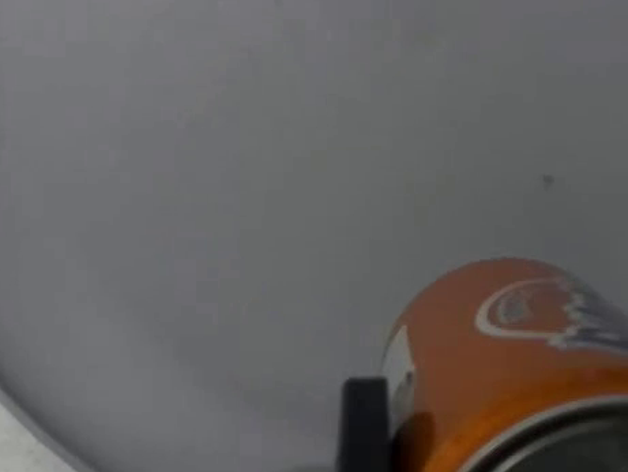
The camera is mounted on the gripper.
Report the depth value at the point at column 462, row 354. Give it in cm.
Roughly 15.8 cm.
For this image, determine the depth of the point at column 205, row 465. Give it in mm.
Roughly 252 mm.
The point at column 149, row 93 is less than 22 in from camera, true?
Yes.
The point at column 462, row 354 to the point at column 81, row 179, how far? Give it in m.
Roughly 0.123 m.
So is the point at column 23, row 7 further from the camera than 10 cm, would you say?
Yes.
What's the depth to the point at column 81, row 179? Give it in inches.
Roughly 9.7 in.
